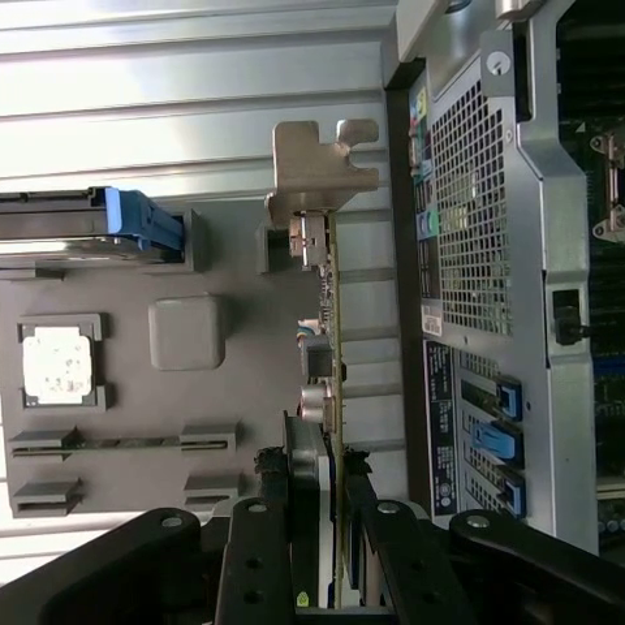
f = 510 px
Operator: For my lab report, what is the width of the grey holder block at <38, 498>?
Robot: About 0.9 in across.
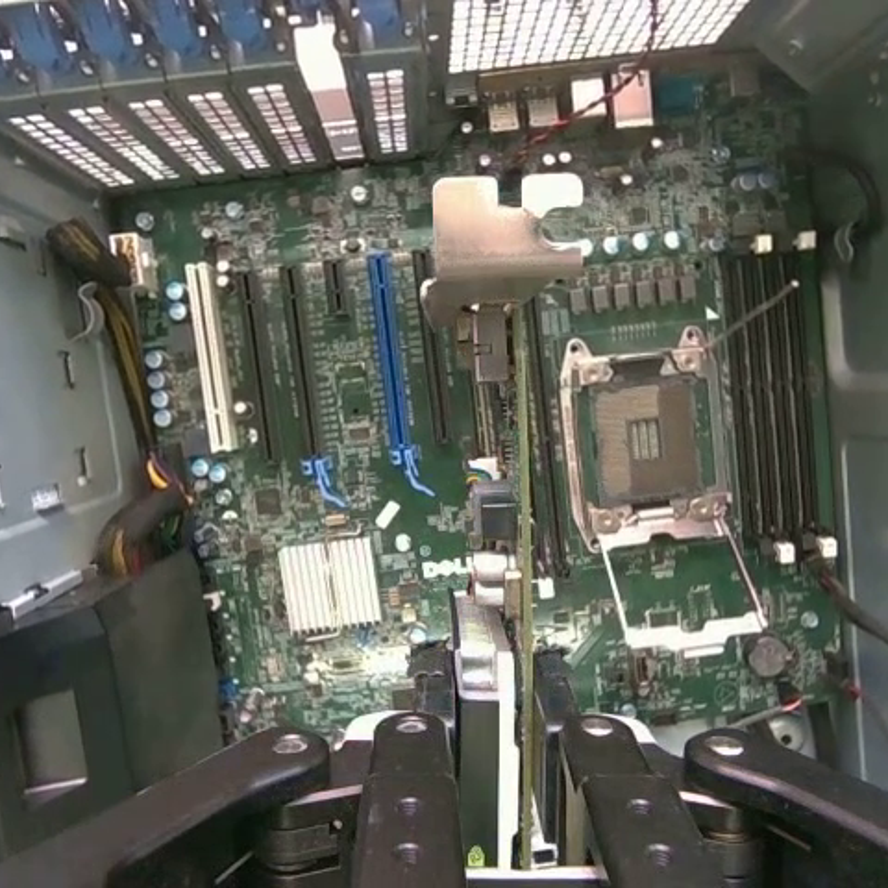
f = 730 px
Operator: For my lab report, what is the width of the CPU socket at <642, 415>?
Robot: About 3.0 in across.
